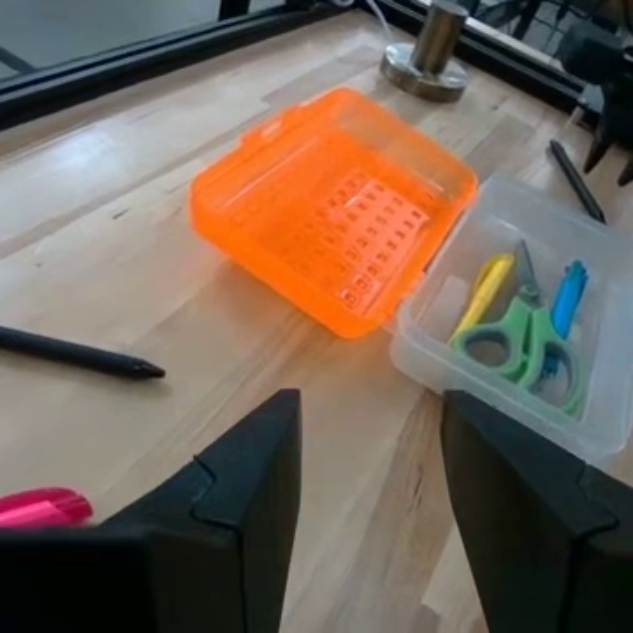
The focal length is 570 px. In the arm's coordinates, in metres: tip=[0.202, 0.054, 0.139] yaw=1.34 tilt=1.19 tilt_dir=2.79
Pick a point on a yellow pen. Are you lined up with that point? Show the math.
Yellow pen: pixel (482, 294)
Spot straight below the gripper: below the image
Error right in the image ≈ 0.126 m
Error up in the image ≈ 0.214 m
Image right, in the arm's axes = (cos(yaw), sin(yaw)) = (cos(1.34), sin(1.34)) = (0.229, 0.973)
Image up, in the arm's axes = (-sin(yaw), cos(yaw)) = (-0.973, 0.229)
Move = error right · image right + error up · image up = 0.126 · (0.229, 0.973) + 0.214 · (-0.973, 0.229) = (-0.179, 0.172) m
New position = tip + move = (0.202, 0.054) + (-0.179, 0.172) = (0.023, 0.226) m
Distance to move = √((-0.179)² + 0.172²) = 0.248 m
Lined up (within 0.02 m)? 0.248 ≥ 0.02, so no
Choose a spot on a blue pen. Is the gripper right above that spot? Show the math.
Blue pen: pixel (568, 294)
Spot straight below the gripper: below the image
Error right in the image ≈ 0.196 m
Error up in the image ≈ 0.235 m
Image right, in the arm's axes = (cos(yaw), sin(yaw)) = (cos(1.34), sin(1.34)) = (0.229, 0.973)
Image up, in the arm's axes = (-sin(yaw), cos(yaw)) = (-0.973, 0.229)
Move = error right · image right + error up · image up = 0.196 · (0.229, 0.973) + 0.235 · (-0.973, 0.229) = (-0.184, 0.245) m
New position = tip + move = (0.202, 0.054) + (-0.184, 0.245) = (0.018, 0.299) m
Distance to move = √((-0.184)² + 0.245²) = 0.306 m
Lined up (within 0.02 m)? 0.306 ≥ 0.02, so no
